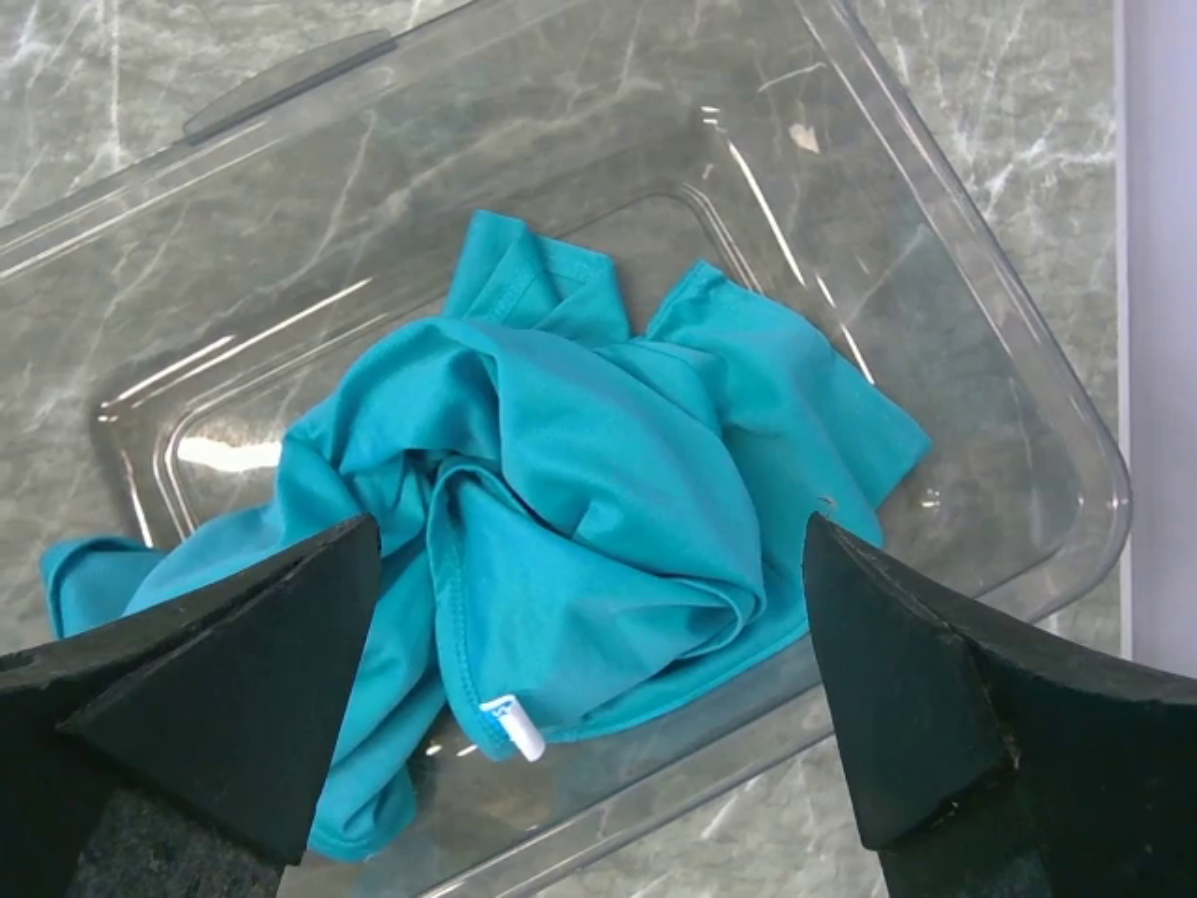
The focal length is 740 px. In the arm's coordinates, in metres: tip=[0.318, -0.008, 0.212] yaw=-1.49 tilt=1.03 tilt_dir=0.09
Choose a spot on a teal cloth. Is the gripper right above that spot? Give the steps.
Teal cloth: pixel (591, 494)
Where the gripper would land: (611, 545)
Error right in the image ≈ -0.008 m
Error up in the image ≈ 0.019 m
Image right, in the arm's axes = (cos(yaw), sin(yaw)) = (cos(-1.49), sin(-1.49)) = (0.081, -0.997)
Image up, in the arm's axes = (-sin(yaw), cos(yaw)) = (0.997, 0.081)
Move = error right × image right + error up × image up = -0.008 × (0.081, -0.997) + 0.019 × (0.997, 0.081) = (0.018, 0.010) m
Goal = tip + move = (0.318, -0.008) + (0.018, 0.010) = (0.336, 0.002) m
Length of the move = √(0.018² + 0.010²) = 0.021 m
Lined up (within 0.02 m)? 0.021 ≥ 0.02, so no
